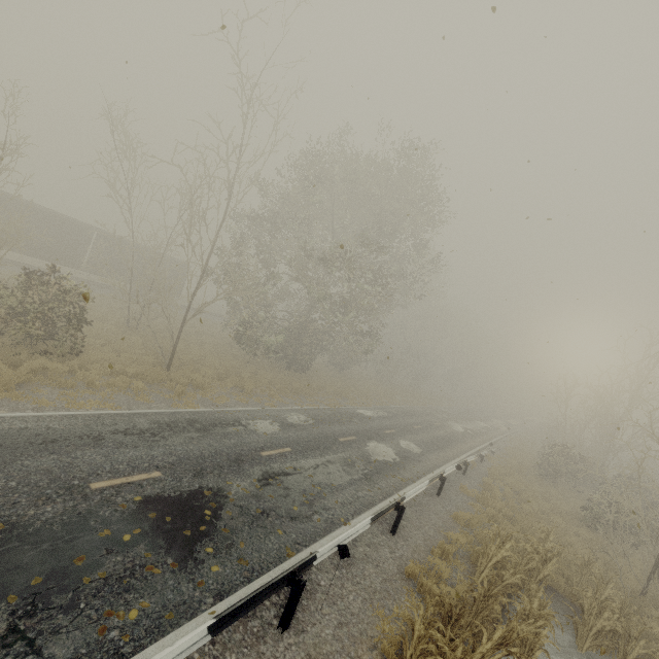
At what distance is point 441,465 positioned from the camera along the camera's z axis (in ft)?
57.9

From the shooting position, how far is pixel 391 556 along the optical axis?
890 centimetres

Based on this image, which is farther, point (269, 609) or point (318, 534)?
point (318, 534)

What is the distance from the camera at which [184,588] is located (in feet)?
18.5

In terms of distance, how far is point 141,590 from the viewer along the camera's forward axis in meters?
5.31

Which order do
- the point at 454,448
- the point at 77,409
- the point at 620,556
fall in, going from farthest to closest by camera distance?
the point at 454,448 → the point at 620,556 → the point at 77,409

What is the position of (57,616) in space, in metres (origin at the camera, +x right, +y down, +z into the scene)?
(-3.75, 3.95, 4.54)

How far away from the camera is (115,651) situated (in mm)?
4441

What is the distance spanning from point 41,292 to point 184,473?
9781 millimetres

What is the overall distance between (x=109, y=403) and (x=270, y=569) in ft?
26.6

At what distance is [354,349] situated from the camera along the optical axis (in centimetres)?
2609

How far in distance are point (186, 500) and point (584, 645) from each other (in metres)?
10.6

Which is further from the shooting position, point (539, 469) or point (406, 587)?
point (539, 469)

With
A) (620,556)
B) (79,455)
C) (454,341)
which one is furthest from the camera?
(454,341)

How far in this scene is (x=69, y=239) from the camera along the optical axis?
26.4 m

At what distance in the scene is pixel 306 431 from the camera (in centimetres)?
1475

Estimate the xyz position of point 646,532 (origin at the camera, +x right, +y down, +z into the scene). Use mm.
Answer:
(9857, 6331, 10258)

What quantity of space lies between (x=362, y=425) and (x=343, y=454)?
5.49m

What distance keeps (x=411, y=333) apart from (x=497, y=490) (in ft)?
85.6

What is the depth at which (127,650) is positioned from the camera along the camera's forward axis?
4.50m

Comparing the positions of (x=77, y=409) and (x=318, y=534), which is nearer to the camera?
(x=318, y=534)

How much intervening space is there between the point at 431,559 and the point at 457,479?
31.4ft
